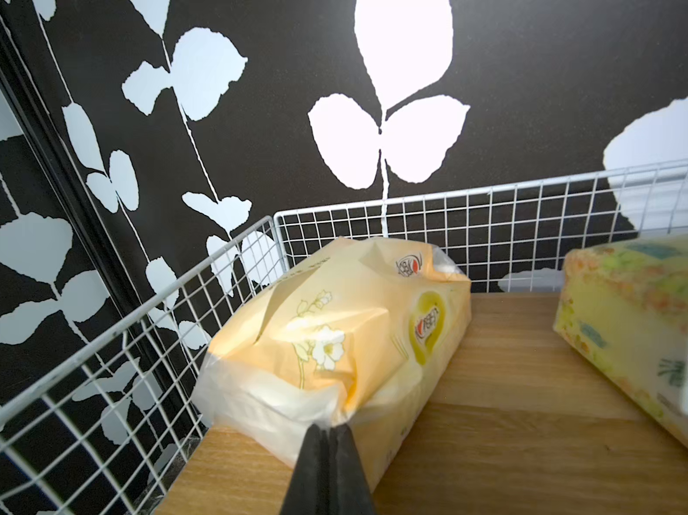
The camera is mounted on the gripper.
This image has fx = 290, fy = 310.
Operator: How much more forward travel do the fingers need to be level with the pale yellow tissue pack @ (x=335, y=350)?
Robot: 2.1 cm
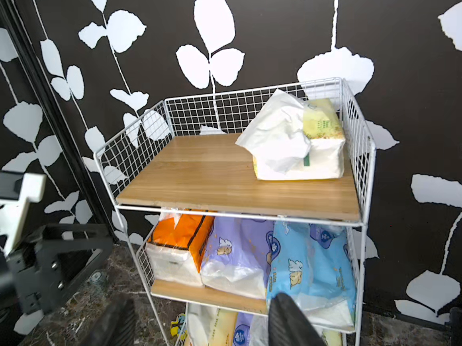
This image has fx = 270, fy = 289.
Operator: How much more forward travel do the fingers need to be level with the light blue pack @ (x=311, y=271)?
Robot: 17.3 cm
